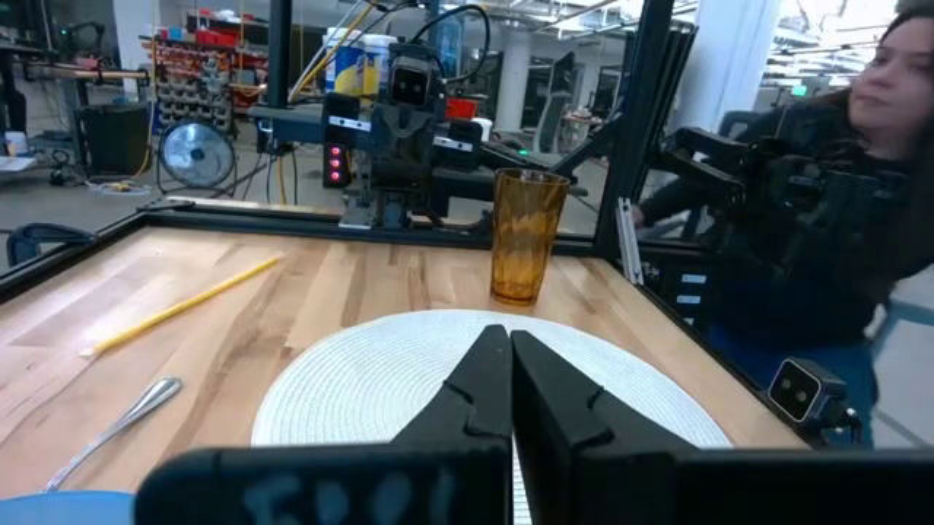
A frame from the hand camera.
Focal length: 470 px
- If the yellow straw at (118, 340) were moved slightly leftward in the frame, would it get farther from the cup in the image?
= yes
- To separate the cup from the gripper, is it good advice to move the cup toward the camera image's right?
= yes
- If the image were mirrored left to right before planning, on which side, left or right, would the yellow straw appear?
= right
